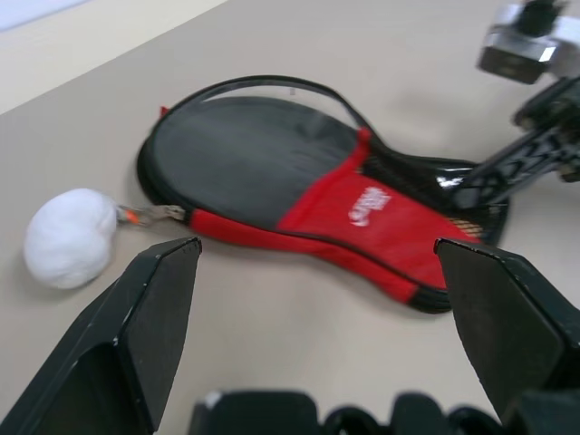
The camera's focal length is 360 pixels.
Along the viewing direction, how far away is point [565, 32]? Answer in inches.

8.3 in

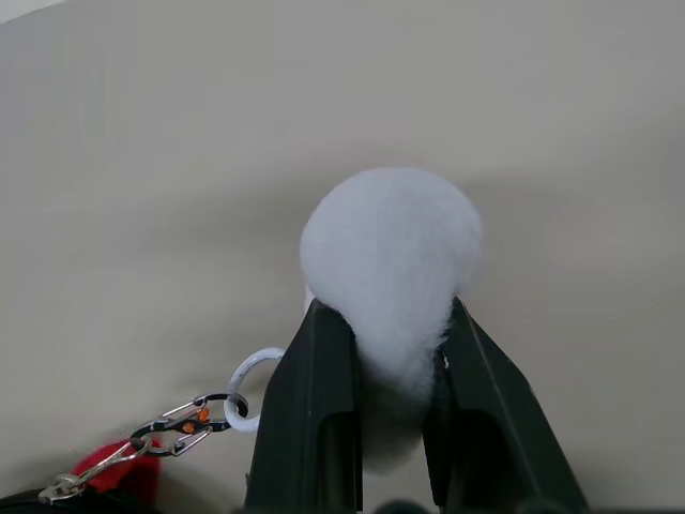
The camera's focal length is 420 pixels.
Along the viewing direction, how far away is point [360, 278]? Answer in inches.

2.7 in

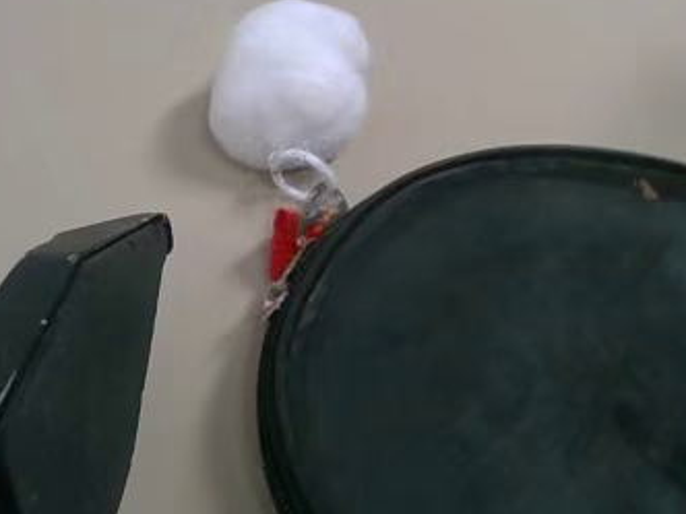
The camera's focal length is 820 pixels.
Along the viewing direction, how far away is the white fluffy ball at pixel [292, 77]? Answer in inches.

10.1 in

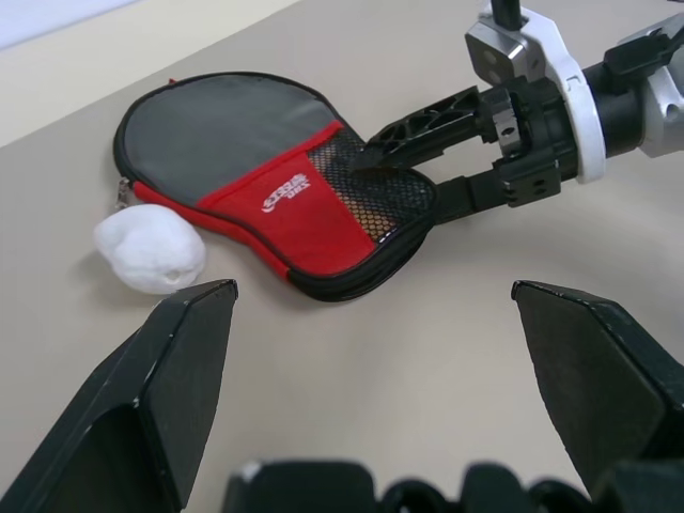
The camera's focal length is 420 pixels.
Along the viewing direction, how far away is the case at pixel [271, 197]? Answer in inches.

11.2 in

